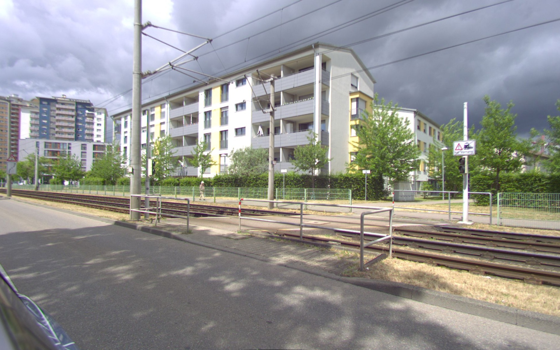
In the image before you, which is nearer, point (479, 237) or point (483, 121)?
point (479, 237)

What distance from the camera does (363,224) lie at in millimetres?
9957

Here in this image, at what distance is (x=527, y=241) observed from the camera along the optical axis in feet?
25.9

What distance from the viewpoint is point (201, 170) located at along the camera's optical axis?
1458 inches

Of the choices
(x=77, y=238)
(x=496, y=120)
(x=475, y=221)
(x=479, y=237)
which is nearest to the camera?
(x=77, y=238)

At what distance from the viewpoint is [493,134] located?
668 inches

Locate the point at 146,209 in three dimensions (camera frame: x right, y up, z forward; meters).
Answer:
(-4.79, -1.26, 10.76)

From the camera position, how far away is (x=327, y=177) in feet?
74.7

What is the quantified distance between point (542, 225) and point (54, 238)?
575 inches

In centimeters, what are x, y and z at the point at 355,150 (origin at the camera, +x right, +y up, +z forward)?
(817, 233, 2970)

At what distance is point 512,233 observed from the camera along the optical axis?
8.31 meters

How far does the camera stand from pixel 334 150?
27.9m

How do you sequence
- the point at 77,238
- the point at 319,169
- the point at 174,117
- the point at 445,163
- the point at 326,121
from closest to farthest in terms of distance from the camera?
the point at 77,238 → the point at 319,169 → the point at 326,121 → the point at 445,163 → the point at 174,117

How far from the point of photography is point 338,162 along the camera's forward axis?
93.4ft

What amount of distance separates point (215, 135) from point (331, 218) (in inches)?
1031

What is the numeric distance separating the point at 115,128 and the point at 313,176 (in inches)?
1851

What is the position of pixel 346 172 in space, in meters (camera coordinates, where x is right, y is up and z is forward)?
(6.58, 0.12, 26.91)

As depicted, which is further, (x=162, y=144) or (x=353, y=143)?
(x=162, y=144)

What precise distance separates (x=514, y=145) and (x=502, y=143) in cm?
57

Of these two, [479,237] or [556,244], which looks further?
[479,237]

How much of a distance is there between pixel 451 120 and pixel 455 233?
29.6m

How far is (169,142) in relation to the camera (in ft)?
117

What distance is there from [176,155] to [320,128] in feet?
77.7
